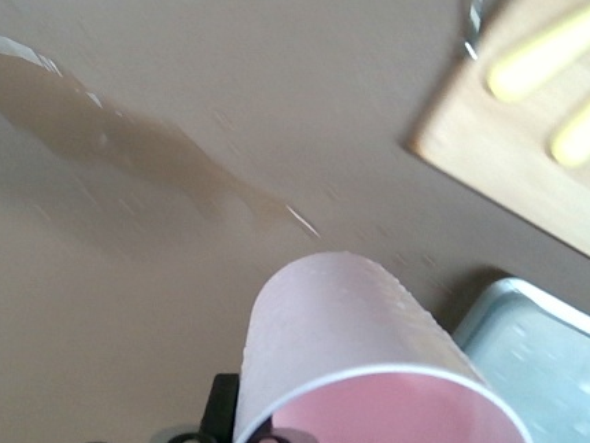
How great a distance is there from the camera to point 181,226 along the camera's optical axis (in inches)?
13.01

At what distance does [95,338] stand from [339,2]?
0.260 m

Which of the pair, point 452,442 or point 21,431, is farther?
point 21,431

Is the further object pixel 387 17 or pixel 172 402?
pixel 172 402

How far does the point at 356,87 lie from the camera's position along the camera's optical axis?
12.32 inches

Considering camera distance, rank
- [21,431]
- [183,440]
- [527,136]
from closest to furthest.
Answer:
[183,440] → [527,136] → [21,431]

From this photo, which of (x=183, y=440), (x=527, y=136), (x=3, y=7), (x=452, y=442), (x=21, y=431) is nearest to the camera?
(x=183, y=440)

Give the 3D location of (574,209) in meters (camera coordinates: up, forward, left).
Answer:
(0.008, 0.338, -0.175)

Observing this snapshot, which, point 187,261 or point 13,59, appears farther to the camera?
point 187,261

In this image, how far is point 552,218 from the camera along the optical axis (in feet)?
1.116

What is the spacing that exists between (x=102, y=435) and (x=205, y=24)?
0.289m

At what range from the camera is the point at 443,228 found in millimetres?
347

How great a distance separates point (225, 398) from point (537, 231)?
27.8cm

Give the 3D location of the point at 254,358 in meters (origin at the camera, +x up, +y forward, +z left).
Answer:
(-0.039, 0.150, 0.012)

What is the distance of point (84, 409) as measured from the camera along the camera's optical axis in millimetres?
365

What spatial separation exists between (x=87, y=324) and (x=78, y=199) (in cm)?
8.6

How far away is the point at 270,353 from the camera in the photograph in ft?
0.466

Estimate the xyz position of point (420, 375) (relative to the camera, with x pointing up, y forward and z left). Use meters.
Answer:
(-0.053, 0.183, -0.043)

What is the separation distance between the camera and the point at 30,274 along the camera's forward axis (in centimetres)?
33.0

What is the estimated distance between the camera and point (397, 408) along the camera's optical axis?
185 millimetres

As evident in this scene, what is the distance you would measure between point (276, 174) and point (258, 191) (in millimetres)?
15

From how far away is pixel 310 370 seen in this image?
121 mm

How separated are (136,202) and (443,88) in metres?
0.196
